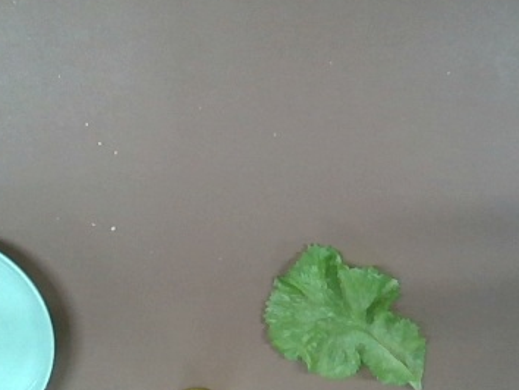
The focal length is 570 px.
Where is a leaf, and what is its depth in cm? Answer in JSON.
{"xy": [330, 318], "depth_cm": 52.2}
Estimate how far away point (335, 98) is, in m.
0.500
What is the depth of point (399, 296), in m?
0.530
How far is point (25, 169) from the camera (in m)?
0.507
